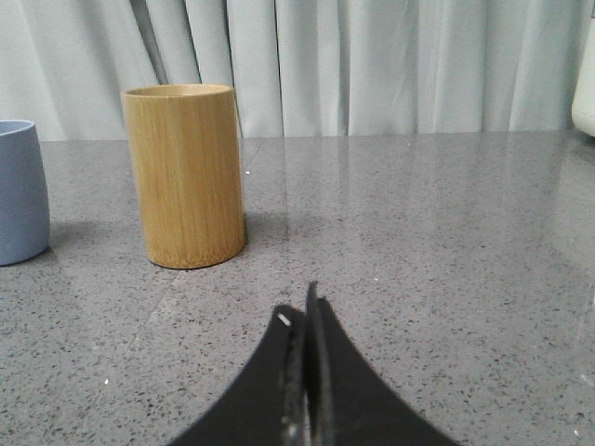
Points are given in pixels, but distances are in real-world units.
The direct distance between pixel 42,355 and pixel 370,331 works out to nineteen centimetres.
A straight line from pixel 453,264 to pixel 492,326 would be eight centimetres long.
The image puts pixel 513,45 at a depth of sixty-nine centimetres.
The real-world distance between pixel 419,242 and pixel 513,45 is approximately forty-seven centimetres.
